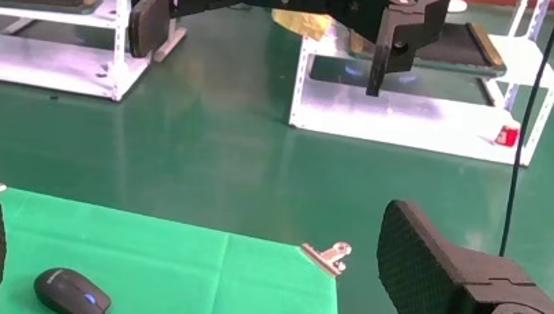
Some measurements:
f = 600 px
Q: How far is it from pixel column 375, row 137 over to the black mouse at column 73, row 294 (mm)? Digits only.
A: 1868
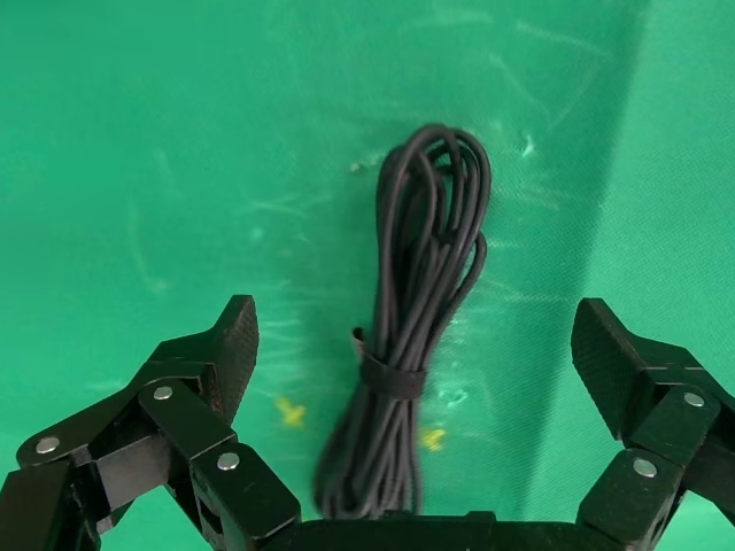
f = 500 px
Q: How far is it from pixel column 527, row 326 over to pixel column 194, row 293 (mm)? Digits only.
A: 141
